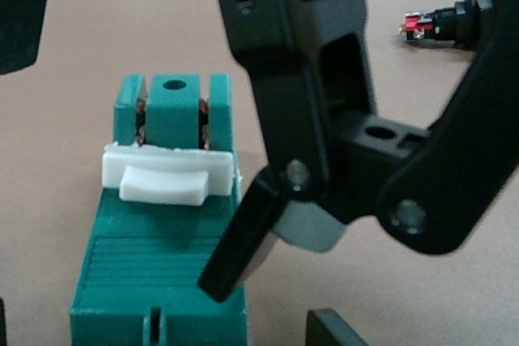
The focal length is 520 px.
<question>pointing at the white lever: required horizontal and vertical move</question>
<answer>0.3 cm to the right, 5.1 cm up</answer>
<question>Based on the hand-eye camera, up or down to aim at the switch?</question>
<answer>up</answer>
